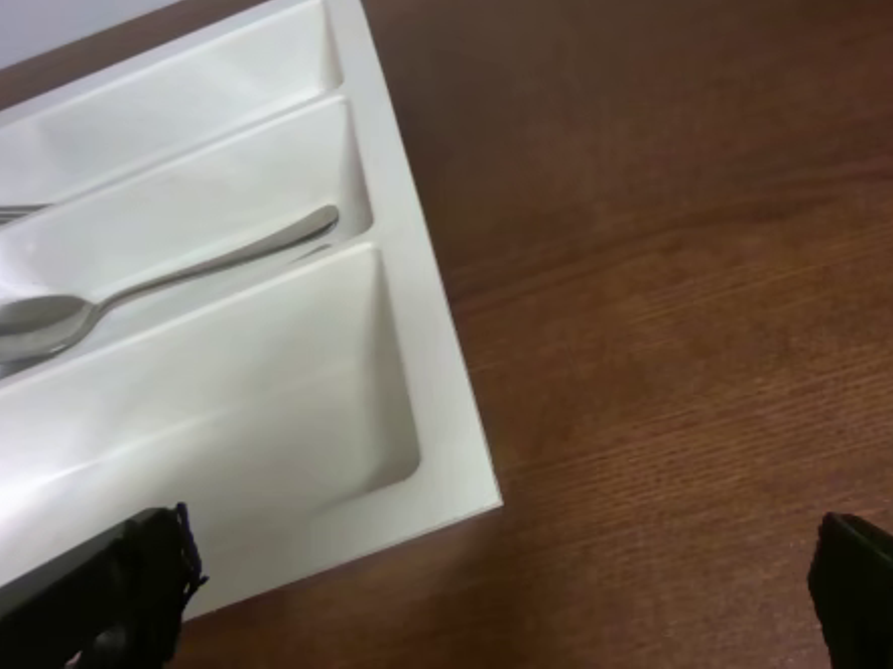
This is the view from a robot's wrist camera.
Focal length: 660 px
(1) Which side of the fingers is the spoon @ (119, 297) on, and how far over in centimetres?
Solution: 18.7 left
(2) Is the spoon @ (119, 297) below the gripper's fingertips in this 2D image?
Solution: no
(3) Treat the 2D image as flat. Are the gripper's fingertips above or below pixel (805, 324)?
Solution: below
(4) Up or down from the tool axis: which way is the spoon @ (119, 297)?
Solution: down
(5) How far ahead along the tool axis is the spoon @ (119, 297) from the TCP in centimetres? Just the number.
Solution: 22.1
